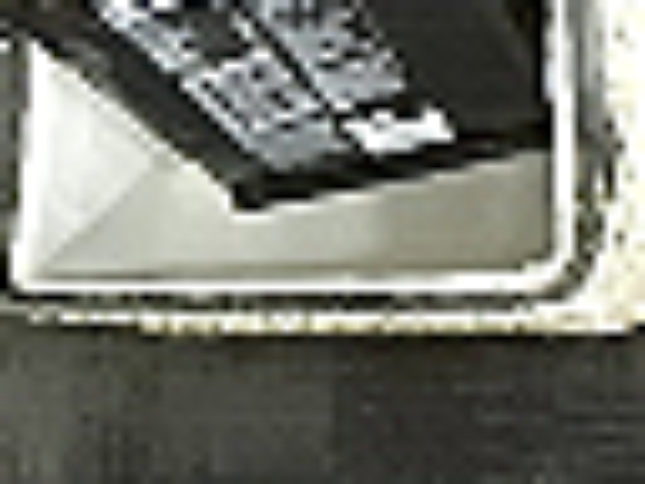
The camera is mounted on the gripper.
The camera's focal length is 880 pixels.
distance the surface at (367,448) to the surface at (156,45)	316 mm
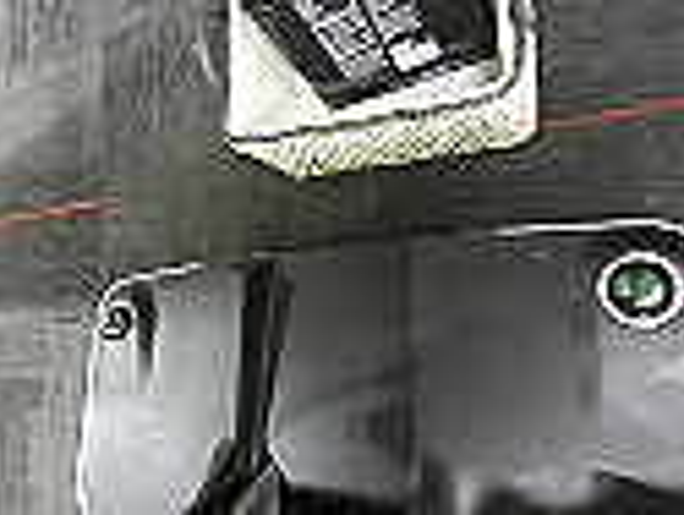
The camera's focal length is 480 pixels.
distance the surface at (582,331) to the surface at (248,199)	619 mm
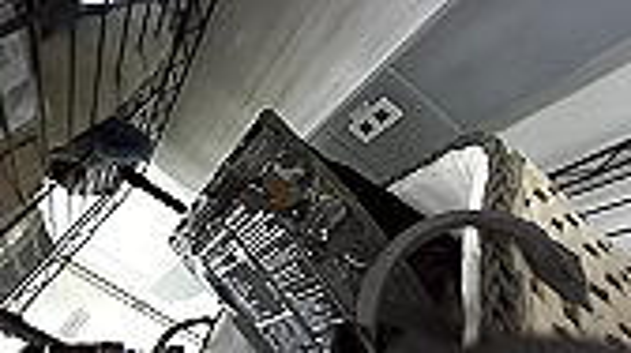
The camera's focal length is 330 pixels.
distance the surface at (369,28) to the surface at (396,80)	68 mm
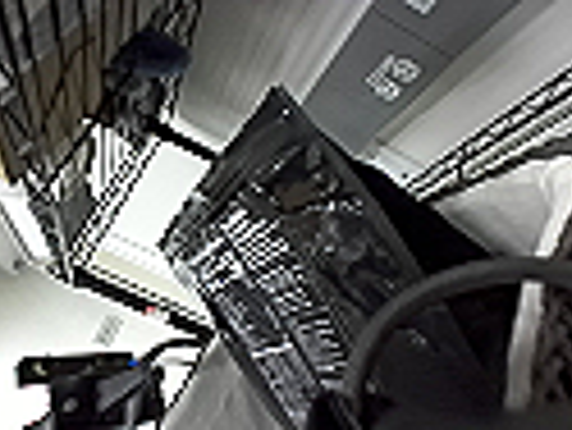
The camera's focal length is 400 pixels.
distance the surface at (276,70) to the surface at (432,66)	246 mm
